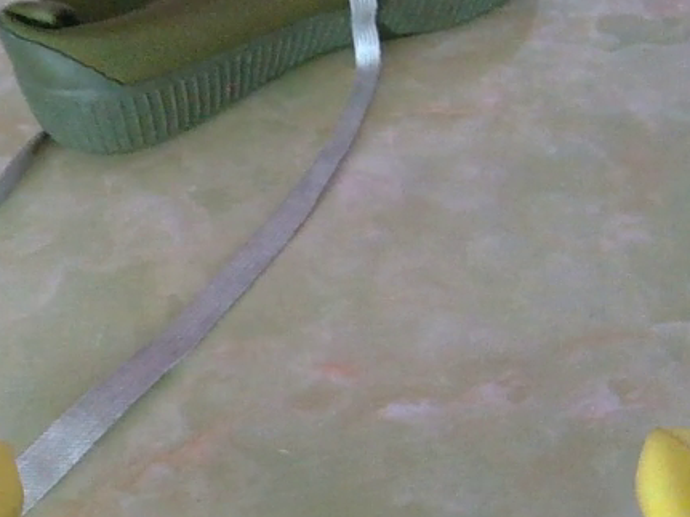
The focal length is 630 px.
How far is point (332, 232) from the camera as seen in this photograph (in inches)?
8.34

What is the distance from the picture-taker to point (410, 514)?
157 millimetres

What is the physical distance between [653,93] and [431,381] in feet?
0.540

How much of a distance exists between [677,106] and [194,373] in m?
0.213

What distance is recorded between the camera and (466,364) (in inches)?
7.15

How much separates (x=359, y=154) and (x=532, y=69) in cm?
9.1

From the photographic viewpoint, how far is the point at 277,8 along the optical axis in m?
0.224

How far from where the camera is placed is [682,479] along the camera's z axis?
0.287 feet

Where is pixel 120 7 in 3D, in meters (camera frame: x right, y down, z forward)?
(-0.086, -0.096, 0.229)

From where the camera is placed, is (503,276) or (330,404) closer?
(330,404)

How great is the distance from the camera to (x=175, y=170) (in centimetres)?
23.0

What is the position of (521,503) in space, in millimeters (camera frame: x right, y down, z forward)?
(43, 60, 159)

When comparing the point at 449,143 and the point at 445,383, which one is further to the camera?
the point at 449,143

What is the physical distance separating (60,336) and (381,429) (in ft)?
0.329

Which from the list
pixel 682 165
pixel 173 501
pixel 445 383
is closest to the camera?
pixel 173 501

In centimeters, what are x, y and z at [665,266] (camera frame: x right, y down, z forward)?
(10.2, 0.2, 20.3)

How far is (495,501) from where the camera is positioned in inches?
6.24

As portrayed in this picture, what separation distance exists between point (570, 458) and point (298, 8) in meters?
0.175

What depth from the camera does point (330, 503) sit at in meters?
0.158

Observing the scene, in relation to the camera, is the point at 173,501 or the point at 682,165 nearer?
the point at 173,501

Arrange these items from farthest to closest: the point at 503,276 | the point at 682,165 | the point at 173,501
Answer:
1. the point at 682,165
2. the point at 503,276
3. the point at 173,501

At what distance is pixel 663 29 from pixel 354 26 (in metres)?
0.148

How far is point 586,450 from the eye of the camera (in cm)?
16.7
